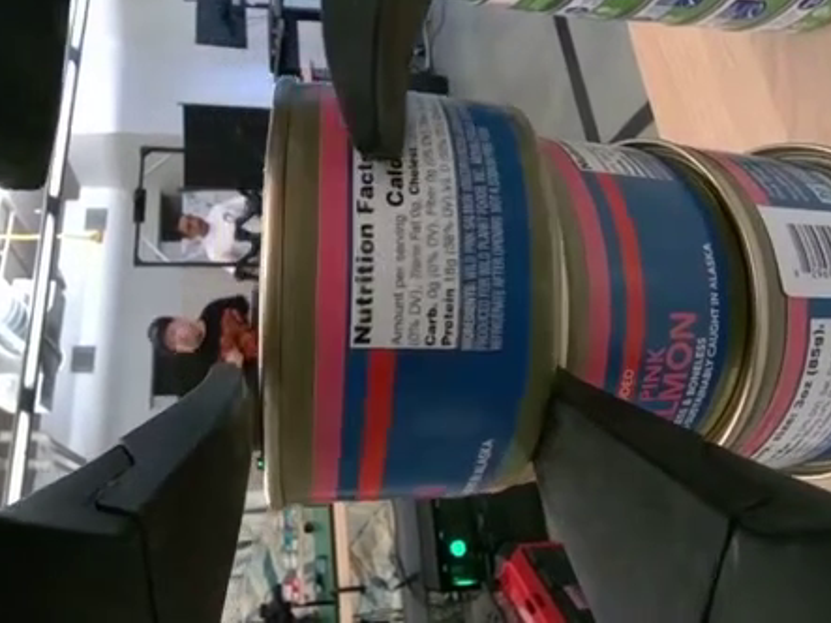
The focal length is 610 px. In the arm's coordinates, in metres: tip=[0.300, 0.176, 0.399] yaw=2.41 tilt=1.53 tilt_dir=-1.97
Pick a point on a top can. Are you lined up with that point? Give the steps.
Top can: at (404, 295)
Spot straight below the gripper: (739, 421)
Error right in the image ≈ 0.025 m (measured parallel to the ground, though from here the point appears left of the landing spot)
Error up in the image ≈ -0.001 m
Image right, in the arm's axes = (cos(yaw), sin(yaw)) = (cos(2.41), sin(2.41)) = (-0.744, 0.668)
Image up, in the arm's axes = (-sin(yaw), cos(yaw)) = (-0.668, -0.744)
Move = error right × image right + error up × image up = 0.025 × (-0.744, 0.668) + (-0.001) × (-0.668, -0.744) = (-0.018, 0.017) m
Goal = tip + move = (0.300, 0.176) + (-0.018, 0.017) = (0.282, 0.193) m
Distance to move = √((-0.018)² + 0.017²) = 0.025 m
Lined up (within 0.02 m)? 0.025 ≥ 0.02, so no
